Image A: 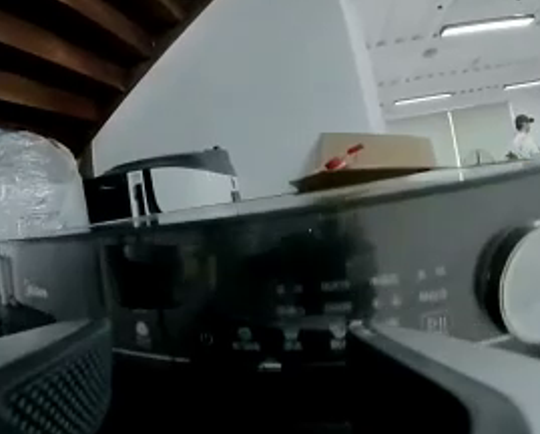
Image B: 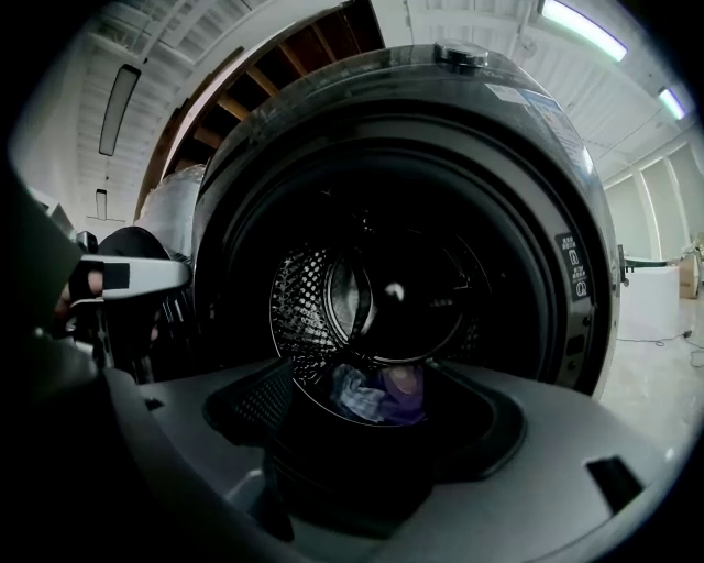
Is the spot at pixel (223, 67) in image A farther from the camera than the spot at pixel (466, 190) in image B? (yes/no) Yes
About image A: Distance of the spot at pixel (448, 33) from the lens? 2.78 m
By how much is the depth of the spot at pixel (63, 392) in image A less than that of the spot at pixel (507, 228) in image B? 0.03 m
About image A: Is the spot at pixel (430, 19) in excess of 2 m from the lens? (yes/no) Yes
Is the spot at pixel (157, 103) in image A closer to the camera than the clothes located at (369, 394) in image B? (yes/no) No
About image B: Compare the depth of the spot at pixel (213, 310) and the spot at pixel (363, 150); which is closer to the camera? The spot at pixel (363, 150)
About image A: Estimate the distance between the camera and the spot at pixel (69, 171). 0.72 m
